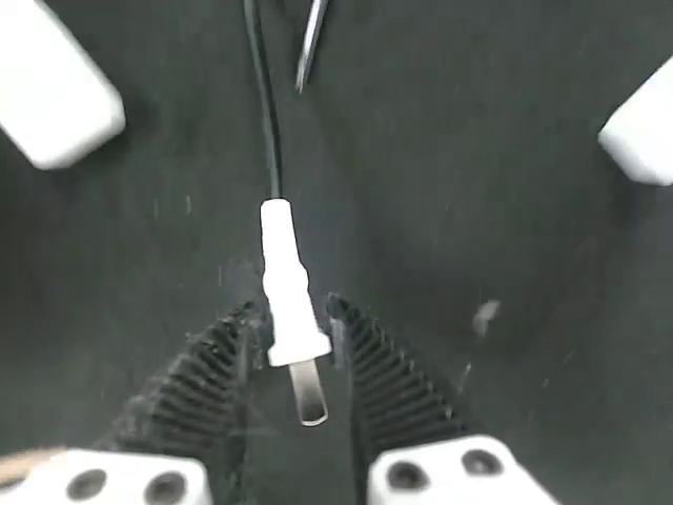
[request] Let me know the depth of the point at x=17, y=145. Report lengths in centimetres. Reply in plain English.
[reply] In camera coordinates, the point at x=17, y=145 has a depth of 16.2 cm.
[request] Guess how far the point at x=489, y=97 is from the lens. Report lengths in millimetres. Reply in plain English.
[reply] Looking through the camera, the point at x=489, y=97 is about 183 mm away.
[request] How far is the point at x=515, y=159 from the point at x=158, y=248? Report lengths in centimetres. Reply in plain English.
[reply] The straight-line distance between the point at x=515, y=159 and the point at x=158, y=248 is 14.2 cm.
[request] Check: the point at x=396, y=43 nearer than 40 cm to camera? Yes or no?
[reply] yes
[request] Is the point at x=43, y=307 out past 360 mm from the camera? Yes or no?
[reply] no
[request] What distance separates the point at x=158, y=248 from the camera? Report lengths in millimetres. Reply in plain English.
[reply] Along the camera's viewing axis, the point at x=158, y=248 is 177 mm out.
